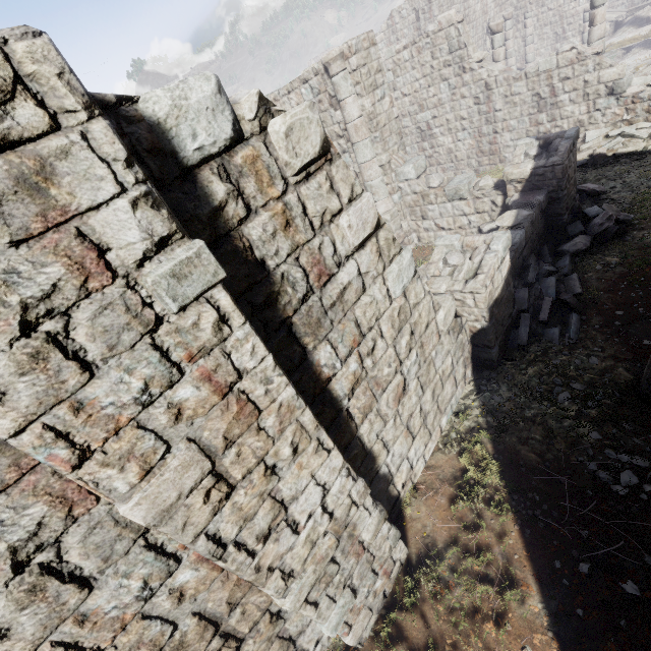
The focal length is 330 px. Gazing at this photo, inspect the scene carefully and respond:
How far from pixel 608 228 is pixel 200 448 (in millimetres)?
10277

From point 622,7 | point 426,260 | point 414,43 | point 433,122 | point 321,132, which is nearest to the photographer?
point 321,132

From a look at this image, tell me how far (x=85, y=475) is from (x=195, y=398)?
658 mm

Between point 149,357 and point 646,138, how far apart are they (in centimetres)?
1587

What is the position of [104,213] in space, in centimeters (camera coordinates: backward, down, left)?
(-162, -56, 110)

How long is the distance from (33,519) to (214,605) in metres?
1.85

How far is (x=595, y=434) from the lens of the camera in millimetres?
4922

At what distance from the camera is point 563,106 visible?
1205 cm

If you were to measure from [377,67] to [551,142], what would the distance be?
539 cm

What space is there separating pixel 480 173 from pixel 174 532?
1766 centimetres

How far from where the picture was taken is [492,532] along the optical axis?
4539 millimetres

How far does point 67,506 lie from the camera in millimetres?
2023

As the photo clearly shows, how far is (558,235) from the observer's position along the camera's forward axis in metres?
8.71

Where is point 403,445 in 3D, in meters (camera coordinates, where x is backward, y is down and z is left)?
(-5.03, 1.85, -1.20)

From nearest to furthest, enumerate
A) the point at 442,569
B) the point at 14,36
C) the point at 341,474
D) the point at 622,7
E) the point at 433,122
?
the point at 14,36, the point at 341,474, the point at 442,569, the point at 433,122, the point at 622,7

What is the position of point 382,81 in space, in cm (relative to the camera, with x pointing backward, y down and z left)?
(-996, -746, -176)

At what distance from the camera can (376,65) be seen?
31.8 feet

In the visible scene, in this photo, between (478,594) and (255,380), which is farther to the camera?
(478,594)

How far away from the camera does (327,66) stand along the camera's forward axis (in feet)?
30.7

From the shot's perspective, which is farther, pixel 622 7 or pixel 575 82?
pixel 622 7

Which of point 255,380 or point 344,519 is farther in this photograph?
point 344,519

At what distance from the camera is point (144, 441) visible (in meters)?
1.91

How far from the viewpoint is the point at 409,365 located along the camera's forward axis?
482 centimetres
